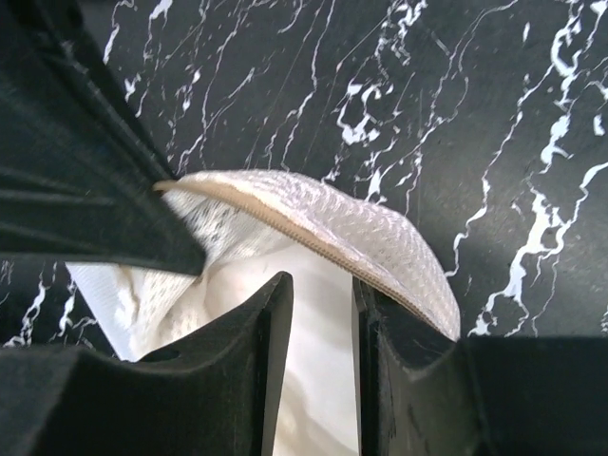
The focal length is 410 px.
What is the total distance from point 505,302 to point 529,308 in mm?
13

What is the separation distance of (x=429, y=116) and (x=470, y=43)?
0.163 ft

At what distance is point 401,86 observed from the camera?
258 mm

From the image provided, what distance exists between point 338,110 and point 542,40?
12.8cm

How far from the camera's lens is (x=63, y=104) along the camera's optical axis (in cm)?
11.1

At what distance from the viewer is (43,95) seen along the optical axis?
0.107 m

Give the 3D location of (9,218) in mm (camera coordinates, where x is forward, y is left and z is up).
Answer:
(131, 87, 3)

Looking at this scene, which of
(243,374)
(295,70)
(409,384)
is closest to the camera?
(409,384)

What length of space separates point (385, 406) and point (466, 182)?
0.192 meters

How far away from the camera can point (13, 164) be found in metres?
0.119

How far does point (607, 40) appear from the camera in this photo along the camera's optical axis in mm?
214

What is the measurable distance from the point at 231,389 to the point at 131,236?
0.077 metres

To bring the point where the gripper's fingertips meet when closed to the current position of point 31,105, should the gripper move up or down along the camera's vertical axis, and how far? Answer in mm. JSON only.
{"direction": "up", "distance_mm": 48}

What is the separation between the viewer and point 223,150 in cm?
30.6

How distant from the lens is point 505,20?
23.5 cm

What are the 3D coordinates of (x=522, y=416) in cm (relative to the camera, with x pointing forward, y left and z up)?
(3.0, -1.7, -1.4)

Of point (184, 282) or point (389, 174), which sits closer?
point (184, 282)

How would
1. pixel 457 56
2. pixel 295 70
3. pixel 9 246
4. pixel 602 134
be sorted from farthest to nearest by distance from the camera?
pixel 295 70 → pixel 457 56 → pixel 602 134 → pixel 9 246

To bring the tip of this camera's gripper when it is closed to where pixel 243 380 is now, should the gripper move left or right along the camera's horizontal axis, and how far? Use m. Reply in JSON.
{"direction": "left", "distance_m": 0.019}

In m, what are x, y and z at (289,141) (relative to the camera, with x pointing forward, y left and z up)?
(0.286, 0.009, 0.060)

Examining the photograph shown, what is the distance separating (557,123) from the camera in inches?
8.75

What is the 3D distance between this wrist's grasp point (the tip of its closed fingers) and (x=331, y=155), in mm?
143

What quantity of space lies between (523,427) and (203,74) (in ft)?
1.070

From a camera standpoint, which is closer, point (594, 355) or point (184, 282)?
point (594, 355)

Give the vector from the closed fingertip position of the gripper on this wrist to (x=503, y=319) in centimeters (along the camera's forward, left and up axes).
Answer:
(8.1, -11.0, -3.5)

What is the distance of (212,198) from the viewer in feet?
0.420

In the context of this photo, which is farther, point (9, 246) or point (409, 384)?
point (9, 246)
